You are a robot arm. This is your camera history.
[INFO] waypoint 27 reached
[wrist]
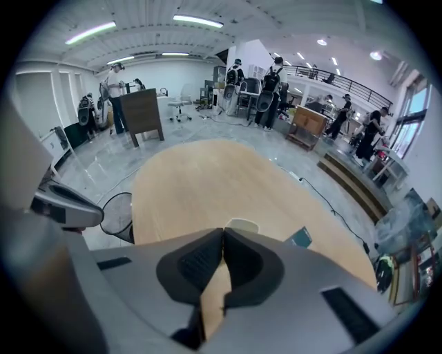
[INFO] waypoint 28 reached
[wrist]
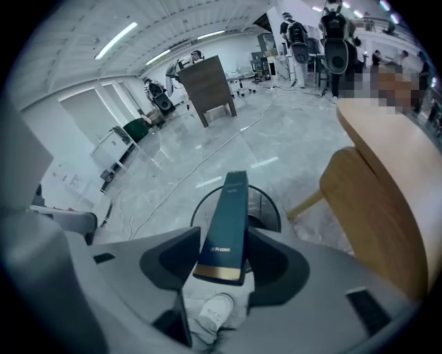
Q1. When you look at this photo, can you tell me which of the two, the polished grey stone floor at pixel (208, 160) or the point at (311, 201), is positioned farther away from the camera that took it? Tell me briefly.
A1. The polished grey stone floor at pixel (208, 160), by depth.

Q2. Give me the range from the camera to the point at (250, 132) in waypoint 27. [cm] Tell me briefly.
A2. Maybe 196.5cm.

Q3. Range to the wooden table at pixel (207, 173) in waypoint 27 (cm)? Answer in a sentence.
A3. The wooden table at pixel (207, 173) in waypoint 27 sits about 32.5cm away.

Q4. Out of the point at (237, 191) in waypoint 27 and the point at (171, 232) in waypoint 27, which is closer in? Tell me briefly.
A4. Going with the point at (171, 232) in waypoint 27.

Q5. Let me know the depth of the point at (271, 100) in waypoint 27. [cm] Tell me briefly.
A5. 170.5cm or so.

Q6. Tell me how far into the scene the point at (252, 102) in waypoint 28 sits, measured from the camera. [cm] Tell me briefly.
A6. Looks like 141.0cm.

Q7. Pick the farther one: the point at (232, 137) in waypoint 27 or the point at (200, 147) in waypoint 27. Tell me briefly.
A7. The point at (232, 137) in waypoint 27, I'd say.

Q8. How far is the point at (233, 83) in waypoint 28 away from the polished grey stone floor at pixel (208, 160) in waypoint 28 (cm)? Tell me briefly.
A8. Looks like 245.5cm.

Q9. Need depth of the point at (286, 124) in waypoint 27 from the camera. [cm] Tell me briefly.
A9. Somewhere near 216.8cm.

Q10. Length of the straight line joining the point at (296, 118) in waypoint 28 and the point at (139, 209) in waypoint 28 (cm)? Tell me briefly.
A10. Roughly 172.2cm in a straight line.

